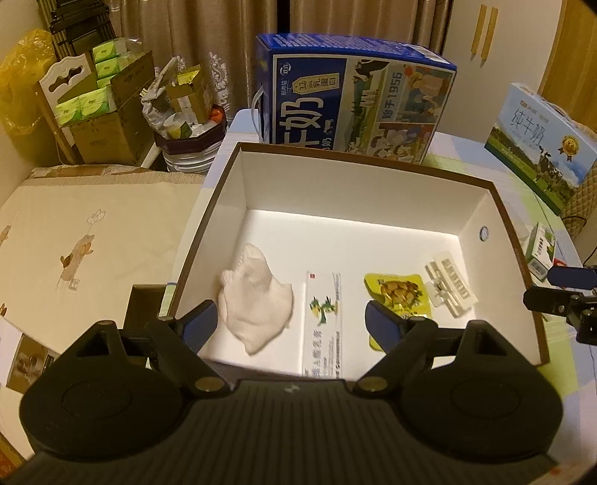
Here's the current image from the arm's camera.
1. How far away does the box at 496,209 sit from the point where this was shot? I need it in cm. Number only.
28.5
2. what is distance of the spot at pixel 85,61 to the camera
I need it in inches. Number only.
32.5
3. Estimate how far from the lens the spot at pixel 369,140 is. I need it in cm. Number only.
38.5
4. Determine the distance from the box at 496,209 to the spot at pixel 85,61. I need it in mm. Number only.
1549
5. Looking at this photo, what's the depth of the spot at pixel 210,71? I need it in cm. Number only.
131.3
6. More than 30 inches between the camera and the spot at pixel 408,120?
Nope.
